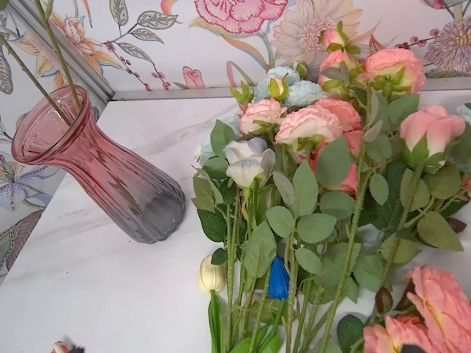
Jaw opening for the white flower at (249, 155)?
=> 55 mm
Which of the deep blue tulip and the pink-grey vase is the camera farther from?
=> The pink-grey vase
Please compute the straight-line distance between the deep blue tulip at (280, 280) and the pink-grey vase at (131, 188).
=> 211 mm
